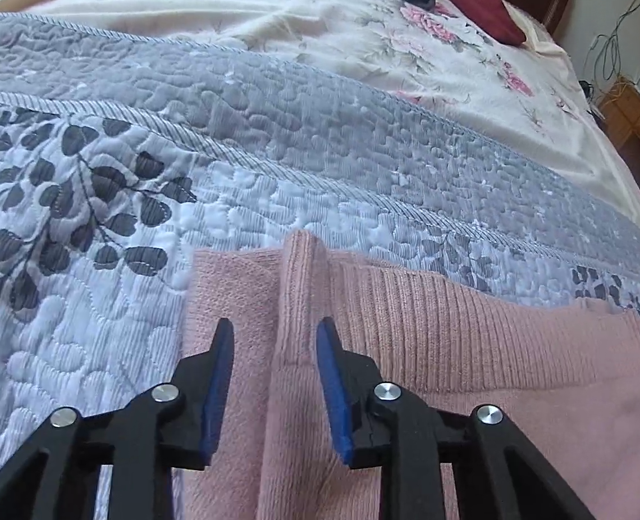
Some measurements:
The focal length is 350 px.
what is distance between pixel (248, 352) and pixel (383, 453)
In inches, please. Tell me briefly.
~4 inches
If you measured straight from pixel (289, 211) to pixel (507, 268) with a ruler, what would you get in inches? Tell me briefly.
Approximately 9 inches.
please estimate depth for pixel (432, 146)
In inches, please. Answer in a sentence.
It's 15 inches away.
